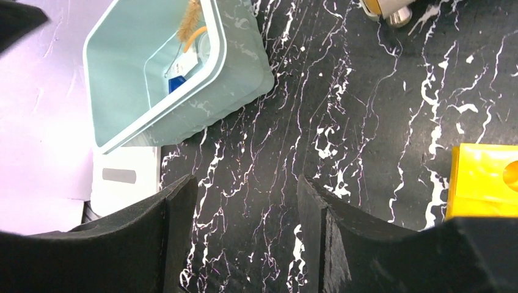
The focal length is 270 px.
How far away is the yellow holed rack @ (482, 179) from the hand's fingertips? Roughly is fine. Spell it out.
Sixteen centimetres.
